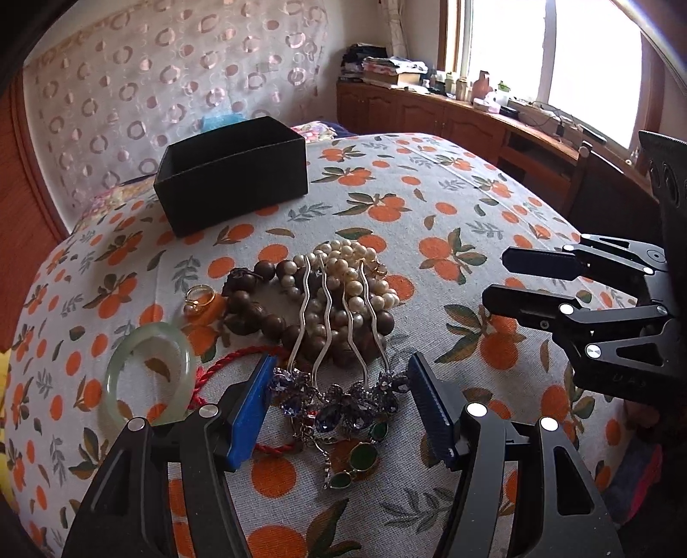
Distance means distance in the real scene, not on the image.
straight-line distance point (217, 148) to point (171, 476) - 31 cm
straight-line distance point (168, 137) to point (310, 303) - 206 cm
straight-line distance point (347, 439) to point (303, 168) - 20 cm
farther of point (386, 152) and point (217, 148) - point (386, 152)
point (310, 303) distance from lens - 14 cm
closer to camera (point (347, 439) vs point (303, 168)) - point (347, 439)
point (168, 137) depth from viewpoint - 135 cm
